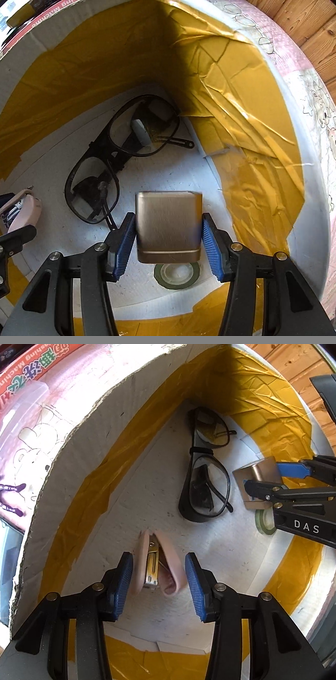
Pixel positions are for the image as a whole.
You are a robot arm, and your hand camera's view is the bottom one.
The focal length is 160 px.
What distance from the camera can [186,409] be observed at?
169 millimetres

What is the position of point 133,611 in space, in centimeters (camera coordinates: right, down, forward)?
(-3.7, 11.2, 15.1)

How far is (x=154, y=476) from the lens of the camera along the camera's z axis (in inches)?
6.38

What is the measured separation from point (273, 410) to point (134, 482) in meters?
0.175

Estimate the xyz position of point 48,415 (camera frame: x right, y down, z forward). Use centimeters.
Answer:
(-14.8, -12.5, 13.2)

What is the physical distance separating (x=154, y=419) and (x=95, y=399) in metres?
0.115

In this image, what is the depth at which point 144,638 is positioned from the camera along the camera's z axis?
5.96 inches

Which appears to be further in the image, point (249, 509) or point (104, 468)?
point (249, 509)

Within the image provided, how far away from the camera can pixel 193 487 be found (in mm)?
166

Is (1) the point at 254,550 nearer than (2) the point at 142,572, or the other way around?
(2) the point at 142,572

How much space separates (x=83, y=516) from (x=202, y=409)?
0.183m

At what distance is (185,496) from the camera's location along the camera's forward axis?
0.152 meters

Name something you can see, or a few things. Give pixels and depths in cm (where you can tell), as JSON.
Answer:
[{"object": "clear plastic case", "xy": [9, 429]}, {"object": "pink stapler", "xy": [168, 550], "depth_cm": 12.6}, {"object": "red carton", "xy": [17, 377]}, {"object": "white box", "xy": [69, 468], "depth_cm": 4.3}]

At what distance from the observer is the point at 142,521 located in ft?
0.517

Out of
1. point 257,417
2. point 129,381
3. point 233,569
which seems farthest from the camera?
point 233,569

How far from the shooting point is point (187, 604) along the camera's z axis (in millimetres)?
168

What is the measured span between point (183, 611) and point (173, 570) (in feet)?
0.294

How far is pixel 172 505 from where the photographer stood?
0.545 ft
